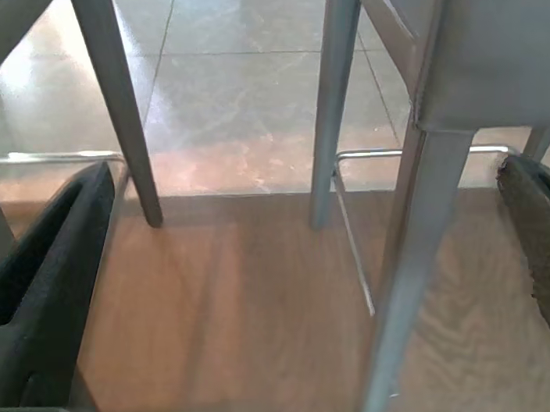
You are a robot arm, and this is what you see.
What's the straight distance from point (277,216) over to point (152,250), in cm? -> About 24.3 centimeters.
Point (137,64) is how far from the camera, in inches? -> Approximately 54.5 inches.
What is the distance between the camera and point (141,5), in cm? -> 164.0 centimeters, roughly.
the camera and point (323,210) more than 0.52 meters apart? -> yep
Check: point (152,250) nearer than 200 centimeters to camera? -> yep
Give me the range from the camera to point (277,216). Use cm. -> 97.8 centimeters, roughly.
